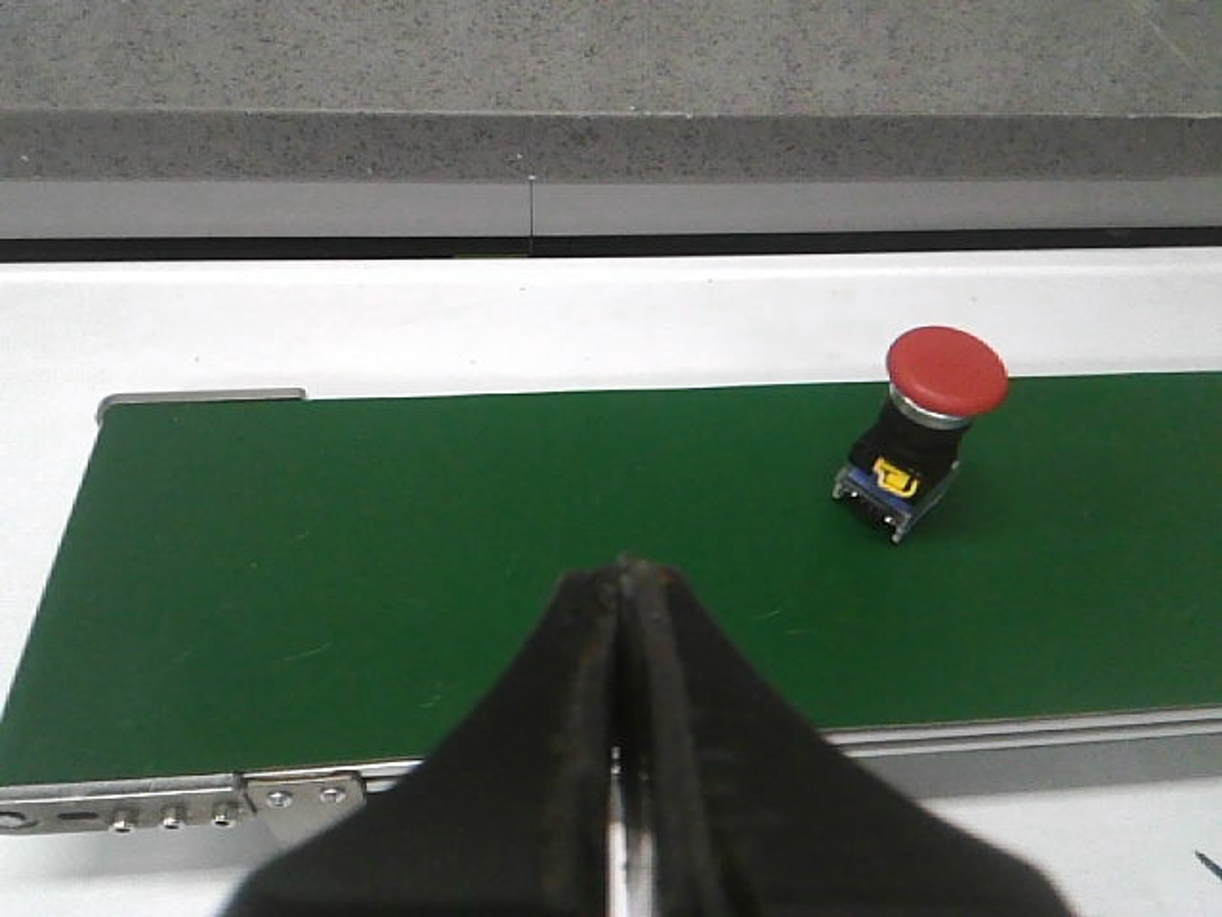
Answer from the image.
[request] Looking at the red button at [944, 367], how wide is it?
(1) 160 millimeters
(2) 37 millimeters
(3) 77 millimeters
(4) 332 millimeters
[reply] 2
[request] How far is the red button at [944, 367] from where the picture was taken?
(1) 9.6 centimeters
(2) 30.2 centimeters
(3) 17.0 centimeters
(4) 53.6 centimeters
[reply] 2
